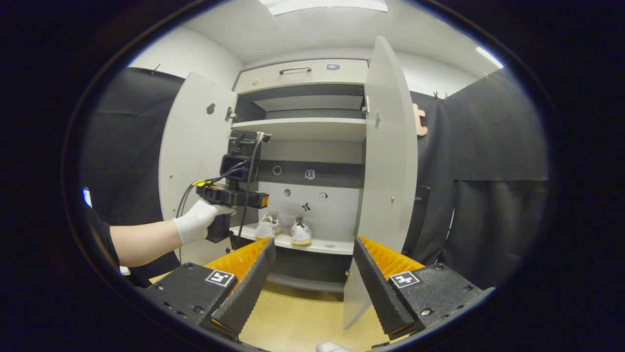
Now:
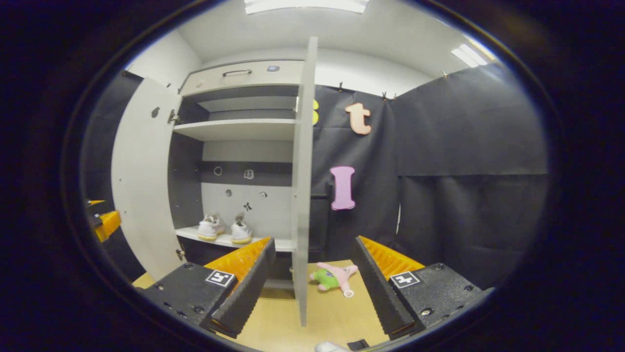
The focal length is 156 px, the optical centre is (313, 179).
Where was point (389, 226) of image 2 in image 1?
[441, 232]
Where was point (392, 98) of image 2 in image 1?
[444, 98]
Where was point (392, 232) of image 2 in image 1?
[442, 238]
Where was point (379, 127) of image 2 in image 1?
[435, 128]
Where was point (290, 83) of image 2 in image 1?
[354, 82]
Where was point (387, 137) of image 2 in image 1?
[443, 139]
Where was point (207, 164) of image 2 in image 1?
[266, 162]
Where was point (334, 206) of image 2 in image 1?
hidden
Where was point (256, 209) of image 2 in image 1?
[316, 210]
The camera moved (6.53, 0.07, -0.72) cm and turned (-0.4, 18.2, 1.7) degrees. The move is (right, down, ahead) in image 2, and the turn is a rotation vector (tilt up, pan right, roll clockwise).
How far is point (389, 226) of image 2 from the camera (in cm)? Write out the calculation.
Same point in image 1: (441, 232)
Lens distortion: too large to triangulate
Depth by eye ≈ 105.4 cm
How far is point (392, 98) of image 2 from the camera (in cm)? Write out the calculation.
Same point in image 1: (444, 98)
Lens distortion: too large to triangulate
Depth by eye ≈ 104.3 cm
